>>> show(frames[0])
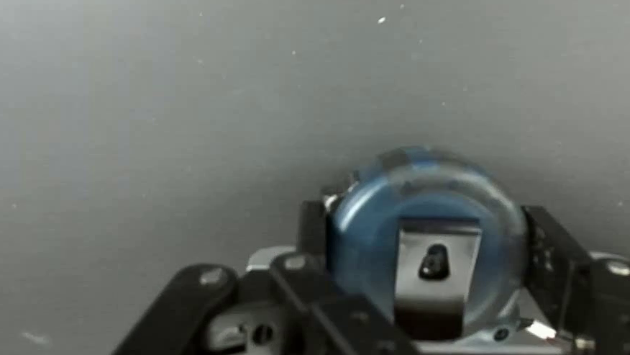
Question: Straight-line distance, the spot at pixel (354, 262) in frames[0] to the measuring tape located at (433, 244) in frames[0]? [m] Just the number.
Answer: 0.024

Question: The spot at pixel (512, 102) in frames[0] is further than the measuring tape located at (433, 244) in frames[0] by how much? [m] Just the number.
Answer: 0.049

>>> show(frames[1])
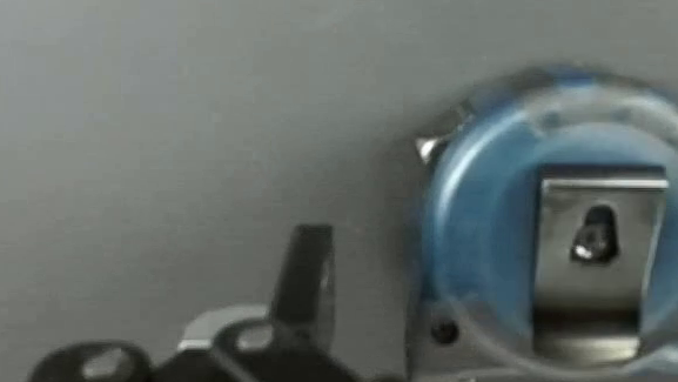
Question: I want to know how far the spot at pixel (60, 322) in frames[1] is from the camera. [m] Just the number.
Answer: 0.203

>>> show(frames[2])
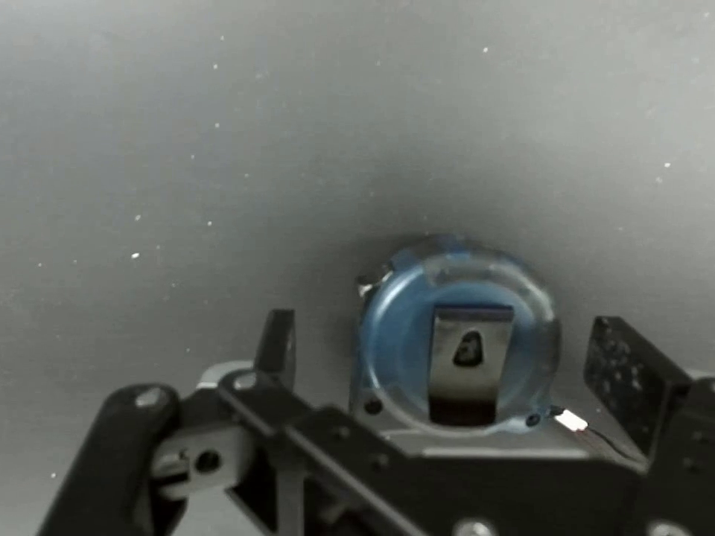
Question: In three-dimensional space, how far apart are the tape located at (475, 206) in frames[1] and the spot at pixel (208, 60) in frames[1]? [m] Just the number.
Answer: 0.064

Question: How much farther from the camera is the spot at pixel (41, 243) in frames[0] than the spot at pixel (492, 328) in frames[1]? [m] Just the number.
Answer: 0.040

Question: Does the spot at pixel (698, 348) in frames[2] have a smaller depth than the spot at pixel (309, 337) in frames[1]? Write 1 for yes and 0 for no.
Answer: 0

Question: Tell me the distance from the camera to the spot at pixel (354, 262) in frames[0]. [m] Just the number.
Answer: 0.155

